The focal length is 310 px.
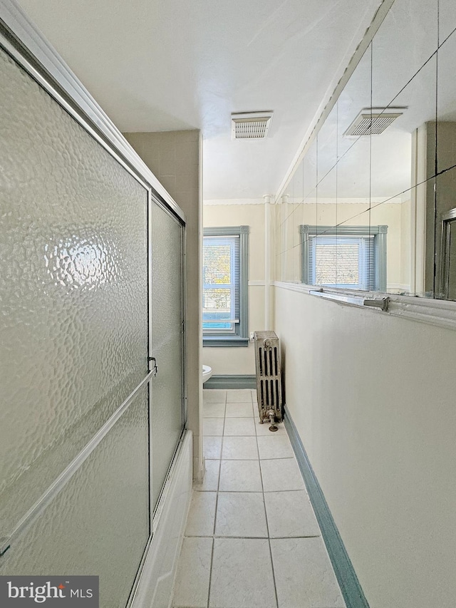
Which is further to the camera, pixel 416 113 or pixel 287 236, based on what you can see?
pixel 287 236

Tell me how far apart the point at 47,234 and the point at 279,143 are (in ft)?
6.55

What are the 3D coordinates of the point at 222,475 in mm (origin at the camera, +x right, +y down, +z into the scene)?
(-36, 1160, 2131)

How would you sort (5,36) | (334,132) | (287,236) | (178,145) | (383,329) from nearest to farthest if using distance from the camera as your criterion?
(5,36) → (383,329) → (334,132) → (178,145) → (287,236)

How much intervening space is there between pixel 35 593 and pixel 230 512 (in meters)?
1.47

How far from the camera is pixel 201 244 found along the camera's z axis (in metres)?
2.11

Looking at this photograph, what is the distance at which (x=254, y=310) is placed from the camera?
3.86 meters

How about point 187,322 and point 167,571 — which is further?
point 187,322

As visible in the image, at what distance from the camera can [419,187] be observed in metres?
0.85

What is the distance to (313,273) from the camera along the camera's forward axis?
6.48 ft

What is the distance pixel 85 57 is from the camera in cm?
133

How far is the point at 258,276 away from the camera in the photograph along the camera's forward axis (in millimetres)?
3824

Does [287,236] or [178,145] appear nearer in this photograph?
[178,145]

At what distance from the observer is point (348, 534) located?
131cm

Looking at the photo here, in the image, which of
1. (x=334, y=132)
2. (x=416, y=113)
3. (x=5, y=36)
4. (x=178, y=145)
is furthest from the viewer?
(x=178, y=145)

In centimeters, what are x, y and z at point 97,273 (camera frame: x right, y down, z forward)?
(-31, -7, 75)

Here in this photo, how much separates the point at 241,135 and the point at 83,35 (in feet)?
3.30

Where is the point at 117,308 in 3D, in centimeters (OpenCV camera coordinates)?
(-31, 1, 88)

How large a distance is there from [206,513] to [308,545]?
57 cm

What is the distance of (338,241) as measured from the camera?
1515 mm

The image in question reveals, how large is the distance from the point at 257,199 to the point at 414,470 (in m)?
3.34

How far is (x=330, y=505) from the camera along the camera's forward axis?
1.54m

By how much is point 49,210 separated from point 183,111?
151 centimetres
